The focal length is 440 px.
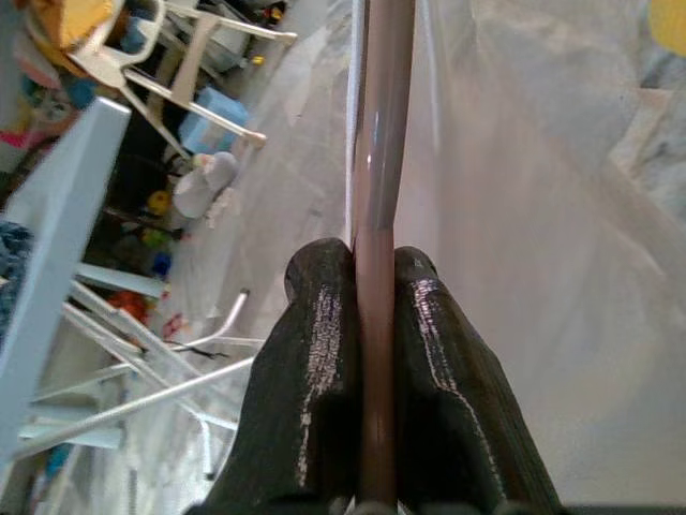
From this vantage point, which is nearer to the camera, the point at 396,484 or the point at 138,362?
the point at 396,484

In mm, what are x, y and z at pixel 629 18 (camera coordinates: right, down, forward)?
(586, -481, 897)

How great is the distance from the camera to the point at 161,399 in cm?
81.9

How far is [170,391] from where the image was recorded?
831 mm

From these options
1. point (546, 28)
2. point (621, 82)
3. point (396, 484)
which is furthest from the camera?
point (546, 28)

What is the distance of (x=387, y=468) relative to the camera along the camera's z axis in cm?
6.5

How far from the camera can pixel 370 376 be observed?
0.219ft

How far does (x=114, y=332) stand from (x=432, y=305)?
1141 mm

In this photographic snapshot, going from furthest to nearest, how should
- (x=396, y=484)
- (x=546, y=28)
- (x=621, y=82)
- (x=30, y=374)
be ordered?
(x=546, y=28) → (x=621, y=82) → (x=30, y=374) → (x=396, y=484)

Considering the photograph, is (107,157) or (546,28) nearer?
(107,157)

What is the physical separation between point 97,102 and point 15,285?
285mm

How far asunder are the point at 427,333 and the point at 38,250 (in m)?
0.692

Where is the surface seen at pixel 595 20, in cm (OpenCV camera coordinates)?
(54.8, -50.6, 95.2)

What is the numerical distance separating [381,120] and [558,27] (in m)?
1.171

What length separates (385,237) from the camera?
0.258 ft

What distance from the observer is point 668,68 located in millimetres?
816

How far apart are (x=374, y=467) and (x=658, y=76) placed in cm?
102.6

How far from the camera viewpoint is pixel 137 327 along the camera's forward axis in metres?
0.830

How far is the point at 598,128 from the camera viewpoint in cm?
86.7

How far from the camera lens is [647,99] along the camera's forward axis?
0.822m

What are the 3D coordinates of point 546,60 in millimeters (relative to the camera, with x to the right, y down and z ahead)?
(466, -444, 1004)

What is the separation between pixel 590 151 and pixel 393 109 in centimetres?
93.8

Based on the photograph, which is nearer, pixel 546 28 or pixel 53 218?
pixel 53 218
